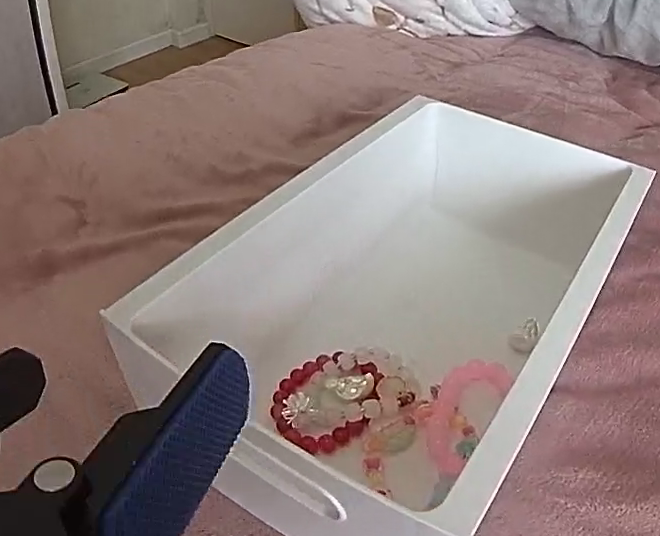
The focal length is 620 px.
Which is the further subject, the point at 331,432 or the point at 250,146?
the point at 250,146

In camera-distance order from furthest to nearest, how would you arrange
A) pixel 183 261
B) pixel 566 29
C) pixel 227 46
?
pixel 227 46 → pixel 566 29 → pixel 183 261

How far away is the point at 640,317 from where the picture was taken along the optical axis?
37.2 cm

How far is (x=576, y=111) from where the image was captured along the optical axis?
59.4 centimetres

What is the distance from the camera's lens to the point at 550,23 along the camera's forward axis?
70.2 centimetres

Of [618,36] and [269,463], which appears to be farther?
[618,36]

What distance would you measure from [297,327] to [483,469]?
0.669 feet

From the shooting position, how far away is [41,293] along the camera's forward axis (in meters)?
0.412

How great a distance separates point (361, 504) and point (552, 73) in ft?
2.016

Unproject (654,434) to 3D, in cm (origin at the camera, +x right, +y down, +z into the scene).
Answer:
(17.0, 9.8, 29.5)

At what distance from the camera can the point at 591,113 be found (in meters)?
0.588

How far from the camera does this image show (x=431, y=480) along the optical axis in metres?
0.308

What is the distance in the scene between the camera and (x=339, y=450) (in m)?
0.330

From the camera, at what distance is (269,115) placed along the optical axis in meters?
0.582

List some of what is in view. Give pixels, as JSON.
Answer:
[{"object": "small clear charm", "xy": [526, 329]}, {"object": "red bead bracelet", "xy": [309, 417]}, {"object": "pink bracelet", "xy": [469, 397]}]

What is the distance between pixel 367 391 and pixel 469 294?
0.116 m

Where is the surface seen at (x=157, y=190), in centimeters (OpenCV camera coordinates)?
(-14.6, -5.9, 49.8)
